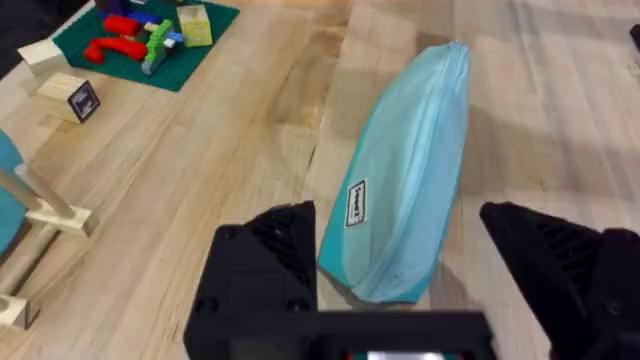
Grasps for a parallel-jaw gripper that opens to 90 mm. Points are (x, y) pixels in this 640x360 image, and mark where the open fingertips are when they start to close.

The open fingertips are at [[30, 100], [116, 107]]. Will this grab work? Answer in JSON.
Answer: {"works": true}

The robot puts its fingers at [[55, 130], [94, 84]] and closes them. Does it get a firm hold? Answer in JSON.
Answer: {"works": true}

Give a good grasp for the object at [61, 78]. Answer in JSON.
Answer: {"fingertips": [[45, 130], [94, 82]]}

